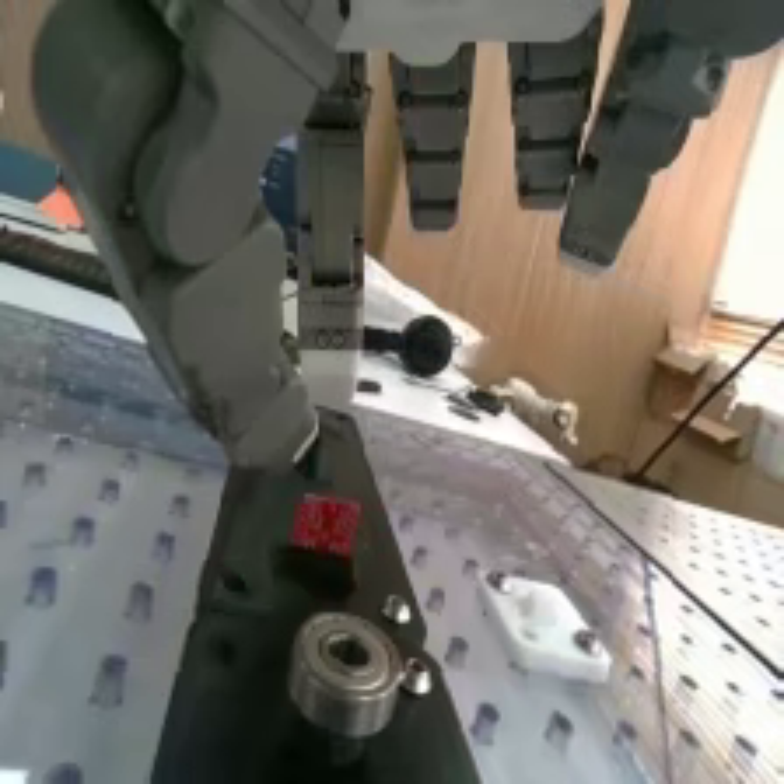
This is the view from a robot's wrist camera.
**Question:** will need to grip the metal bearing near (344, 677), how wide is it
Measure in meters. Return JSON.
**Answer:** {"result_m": 0.023}

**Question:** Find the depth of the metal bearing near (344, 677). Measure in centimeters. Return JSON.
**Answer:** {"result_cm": 9.9}

